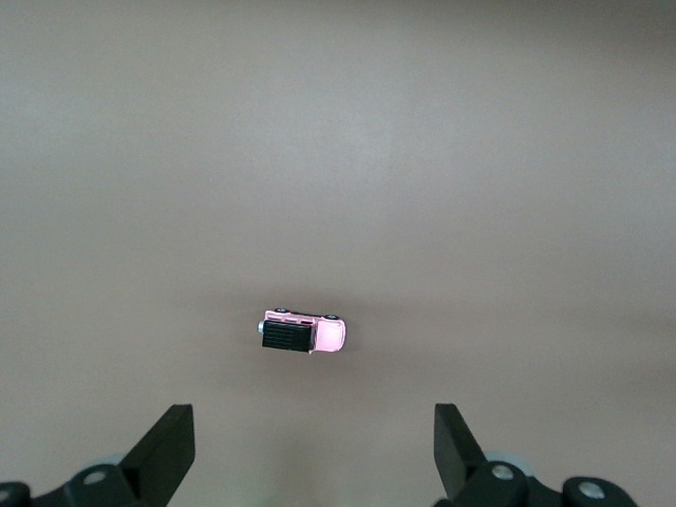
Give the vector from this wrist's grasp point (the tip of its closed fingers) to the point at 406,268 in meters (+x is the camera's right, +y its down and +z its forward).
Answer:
(0.111, -0.046, 0.473)

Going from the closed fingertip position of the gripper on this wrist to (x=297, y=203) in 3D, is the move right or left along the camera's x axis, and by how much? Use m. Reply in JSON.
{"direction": "left", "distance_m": 0.057}

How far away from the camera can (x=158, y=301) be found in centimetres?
65.6

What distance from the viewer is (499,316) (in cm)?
64.2

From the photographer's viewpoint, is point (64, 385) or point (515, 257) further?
point (64, 385)

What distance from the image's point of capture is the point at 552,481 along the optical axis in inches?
26.58

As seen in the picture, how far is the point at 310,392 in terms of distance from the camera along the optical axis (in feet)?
2.20

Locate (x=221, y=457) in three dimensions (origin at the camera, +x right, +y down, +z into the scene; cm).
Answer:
(-20.3, 33.9, 68.9)

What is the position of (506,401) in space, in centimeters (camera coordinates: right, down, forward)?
(26.8, 23.3, 66.0)

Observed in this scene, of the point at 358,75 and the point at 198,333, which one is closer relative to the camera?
the point at 358,75

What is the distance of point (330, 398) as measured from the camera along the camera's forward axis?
0.67 meters

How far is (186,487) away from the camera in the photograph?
698 mm

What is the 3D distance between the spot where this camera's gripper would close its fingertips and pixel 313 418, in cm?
55.1

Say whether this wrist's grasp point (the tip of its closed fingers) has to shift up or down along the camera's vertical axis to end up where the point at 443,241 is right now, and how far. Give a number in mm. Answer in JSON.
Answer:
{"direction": "up", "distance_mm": 88}

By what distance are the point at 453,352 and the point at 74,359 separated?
0.62m

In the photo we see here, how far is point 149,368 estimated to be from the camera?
2.204 ft

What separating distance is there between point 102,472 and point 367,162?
55.9cm

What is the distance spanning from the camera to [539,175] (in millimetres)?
612

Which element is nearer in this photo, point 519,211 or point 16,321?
point 519,211

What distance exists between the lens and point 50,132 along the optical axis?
2.051ft

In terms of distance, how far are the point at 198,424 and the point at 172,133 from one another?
1.548 ft

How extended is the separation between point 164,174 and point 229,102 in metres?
0.15

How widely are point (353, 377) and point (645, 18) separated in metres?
0.68

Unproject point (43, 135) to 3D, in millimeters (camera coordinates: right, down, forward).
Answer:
(-459, -189, 626)

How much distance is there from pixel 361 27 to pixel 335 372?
52.6 cm
